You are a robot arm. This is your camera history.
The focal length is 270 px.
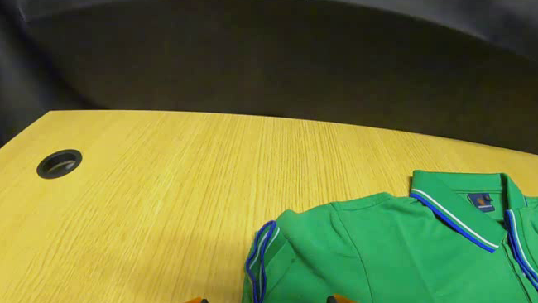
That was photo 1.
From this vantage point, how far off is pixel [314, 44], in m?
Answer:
approx. 0.25 meters
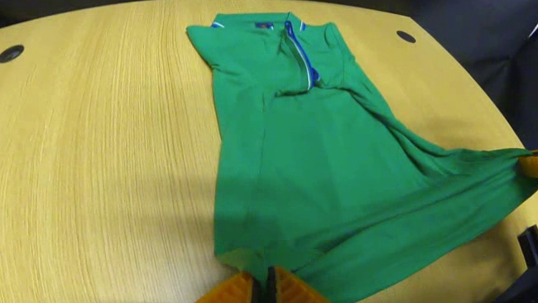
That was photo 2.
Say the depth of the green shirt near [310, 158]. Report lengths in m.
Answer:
approx. 0.23 meters
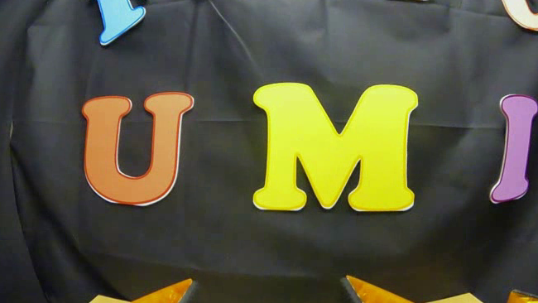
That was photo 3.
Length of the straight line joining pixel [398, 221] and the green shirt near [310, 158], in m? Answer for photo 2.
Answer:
approx. 0.10 meters
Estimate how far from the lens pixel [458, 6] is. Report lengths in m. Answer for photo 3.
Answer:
approx. 0.38 meters
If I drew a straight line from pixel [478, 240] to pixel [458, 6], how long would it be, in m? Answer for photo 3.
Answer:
approx. 0.58 meters
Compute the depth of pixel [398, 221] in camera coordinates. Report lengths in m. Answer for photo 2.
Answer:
approx. 0.19 meters
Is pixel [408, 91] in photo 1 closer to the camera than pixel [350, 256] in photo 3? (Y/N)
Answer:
Y
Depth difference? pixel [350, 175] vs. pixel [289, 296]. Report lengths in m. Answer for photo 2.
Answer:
approx. 0.13 meters
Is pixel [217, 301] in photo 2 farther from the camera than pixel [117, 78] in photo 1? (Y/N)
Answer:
N
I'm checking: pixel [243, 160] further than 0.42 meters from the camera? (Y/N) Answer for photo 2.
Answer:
N
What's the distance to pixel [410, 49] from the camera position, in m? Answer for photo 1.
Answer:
approx. 0.24 meters
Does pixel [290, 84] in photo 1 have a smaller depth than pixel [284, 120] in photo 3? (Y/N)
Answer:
Y
